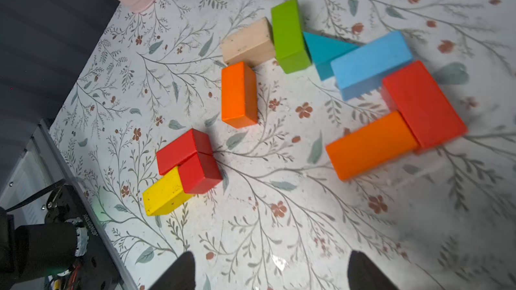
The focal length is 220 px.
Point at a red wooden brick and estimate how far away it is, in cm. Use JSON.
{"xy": [412, 94], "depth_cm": 16.2}
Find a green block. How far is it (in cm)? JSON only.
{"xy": [287, 21], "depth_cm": 22.0}
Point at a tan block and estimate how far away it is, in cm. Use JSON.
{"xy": [249, 45], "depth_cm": 23.4}
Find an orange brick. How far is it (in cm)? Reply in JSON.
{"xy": [240, 114], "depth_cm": 21.9}
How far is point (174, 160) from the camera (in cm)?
24.2
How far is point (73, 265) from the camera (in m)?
0.29
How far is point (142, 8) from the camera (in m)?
0.38
